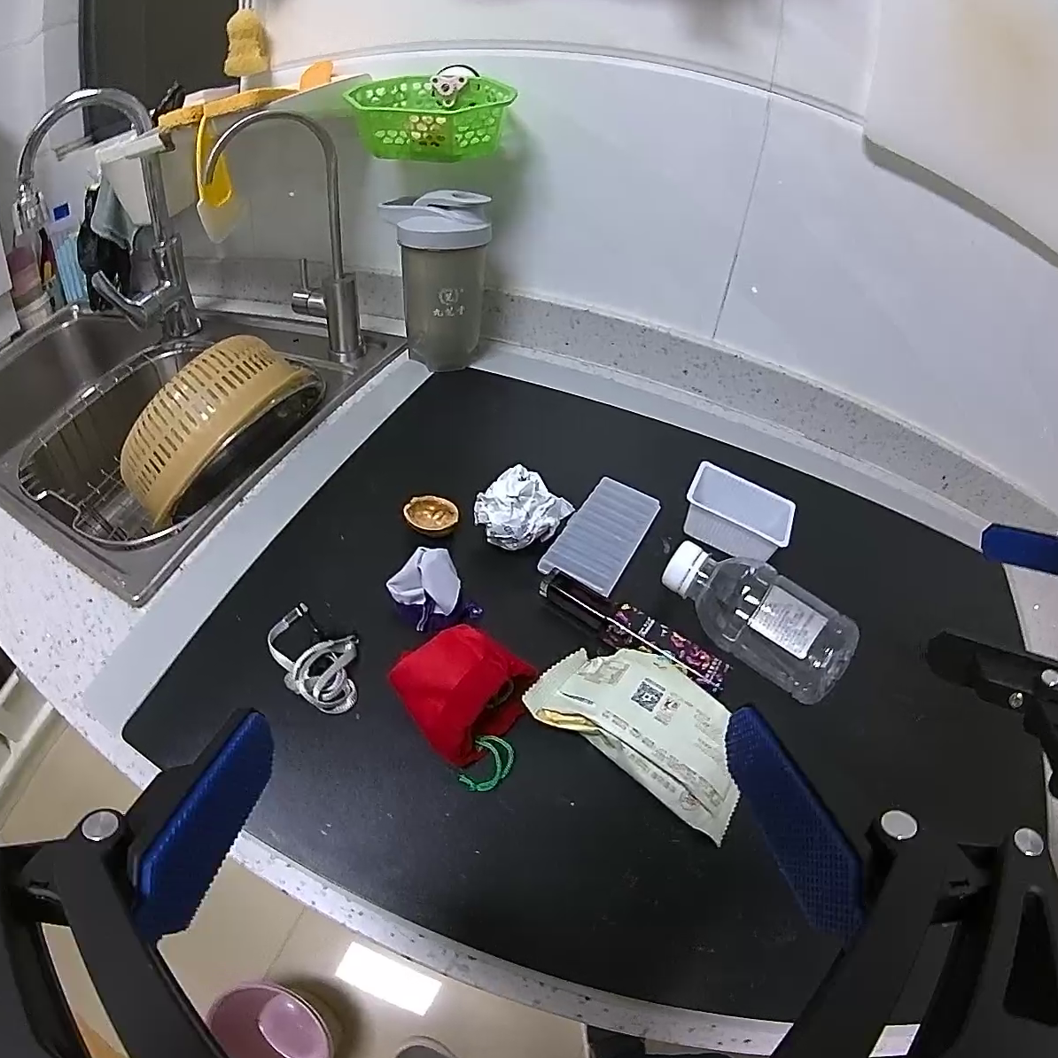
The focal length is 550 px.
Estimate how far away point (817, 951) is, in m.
0.194
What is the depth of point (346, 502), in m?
0.395
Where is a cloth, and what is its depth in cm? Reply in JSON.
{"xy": [458, 686], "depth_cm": 25.0}
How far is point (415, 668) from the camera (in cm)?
26.2
